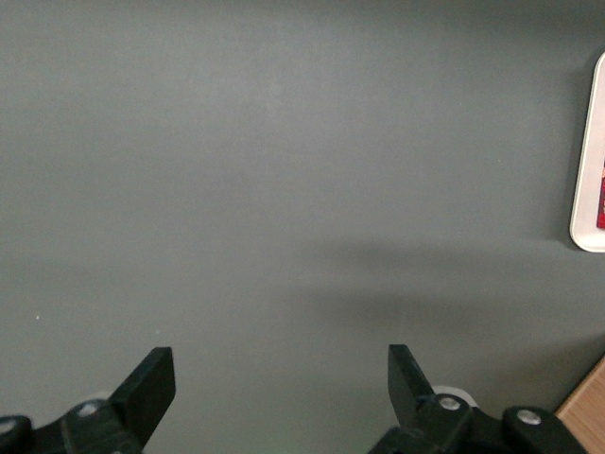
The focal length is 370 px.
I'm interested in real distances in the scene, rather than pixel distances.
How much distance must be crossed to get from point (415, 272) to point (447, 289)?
0.054m

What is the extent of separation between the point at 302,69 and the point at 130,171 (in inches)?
11.22

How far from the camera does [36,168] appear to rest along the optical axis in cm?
54.3

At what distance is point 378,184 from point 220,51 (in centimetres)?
27.9

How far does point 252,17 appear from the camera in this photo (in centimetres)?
47.6

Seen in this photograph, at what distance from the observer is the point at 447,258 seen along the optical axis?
20.56 inches

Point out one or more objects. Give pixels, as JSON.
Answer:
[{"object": "box", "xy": [601, 198]}]

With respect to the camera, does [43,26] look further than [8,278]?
No

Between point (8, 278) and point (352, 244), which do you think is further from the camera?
point (8, 278)

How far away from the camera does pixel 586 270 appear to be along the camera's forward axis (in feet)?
1.669

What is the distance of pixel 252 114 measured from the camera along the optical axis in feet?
1.649

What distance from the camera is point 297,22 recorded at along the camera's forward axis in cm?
47.3

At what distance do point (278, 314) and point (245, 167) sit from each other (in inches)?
8.90

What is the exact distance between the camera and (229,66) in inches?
19.36

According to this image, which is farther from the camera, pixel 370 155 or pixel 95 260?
pixel 95 260

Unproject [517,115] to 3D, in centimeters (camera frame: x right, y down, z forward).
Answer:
(27.7, -15.1, 47.5)

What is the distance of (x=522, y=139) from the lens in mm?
480

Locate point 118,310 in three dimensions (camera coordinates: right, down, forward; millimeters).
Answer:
(-299, 126, 585)
